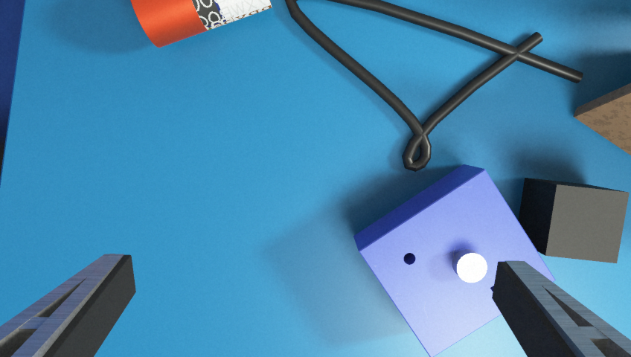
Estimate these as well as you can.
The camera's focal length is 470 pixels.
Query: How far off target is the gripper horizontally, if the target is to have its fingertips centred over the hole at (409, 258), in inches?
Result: 2.1
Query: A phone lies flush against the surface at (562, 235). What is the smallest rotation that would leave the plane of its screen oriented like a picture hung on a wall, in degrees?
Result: 90
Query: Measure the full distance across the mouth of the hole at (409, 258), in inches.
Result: 0.2
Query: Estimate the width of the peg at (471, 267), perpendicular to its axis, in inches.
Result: 0.6
